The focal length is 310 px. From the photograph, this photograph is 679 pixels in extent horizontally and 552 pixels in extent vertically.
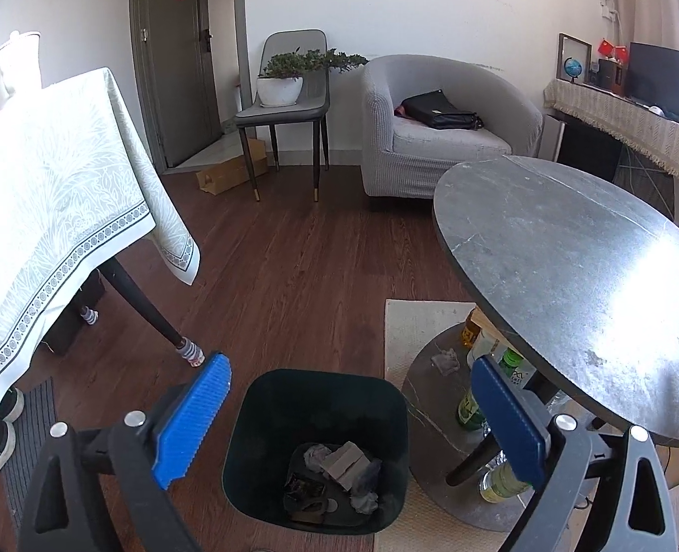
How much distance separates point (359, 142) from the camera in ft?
5.358

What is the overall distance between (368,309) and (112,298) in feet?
3.155

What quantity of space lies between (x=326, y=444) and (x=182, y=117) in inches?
95.71

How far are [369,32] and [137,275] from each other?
1587 mm

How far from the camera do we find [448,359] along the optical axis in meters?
0.584

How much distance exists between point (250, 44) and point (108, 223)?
1537 mm

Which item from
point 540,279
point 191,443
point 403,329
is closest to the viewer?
point 191,443

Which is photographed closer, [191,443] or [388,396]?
[191,443]

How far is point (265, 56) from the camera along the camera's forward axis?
127.9 cm

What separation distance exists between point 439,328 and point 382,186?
0.614 m

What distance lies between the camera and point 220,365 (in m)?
0.109

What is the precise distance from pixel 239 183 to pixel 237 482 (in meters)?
1.557

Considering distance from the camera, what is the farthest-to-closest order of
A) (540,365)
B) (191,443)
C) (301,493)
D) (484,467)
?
(301,493) → (484,467) → (540,365) → (191,443)

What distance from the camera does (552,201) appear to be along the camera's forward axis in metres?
0.294

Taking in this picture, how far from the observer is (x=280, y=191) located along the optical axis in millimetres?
1503

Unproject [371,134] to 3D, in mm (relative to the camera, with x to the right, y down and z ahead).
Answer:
(115, -508, 1017)

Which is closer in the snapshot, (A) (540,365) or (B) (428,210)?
(A) (540,365)

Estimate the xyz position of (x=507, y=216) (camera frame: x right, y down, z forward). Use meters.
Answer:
(0.164, -0.057, 0.264)

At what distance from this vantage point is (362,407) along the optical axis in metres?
0.461

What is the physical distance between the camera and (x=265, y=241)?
1172 millimetres

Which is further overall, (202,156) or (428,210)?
(202,156)

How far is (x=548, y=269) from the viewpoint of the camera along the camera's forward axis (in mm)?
204

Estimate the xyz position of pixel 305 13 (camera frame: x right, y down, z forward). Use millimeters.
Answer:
(-192, -1377, 1168)
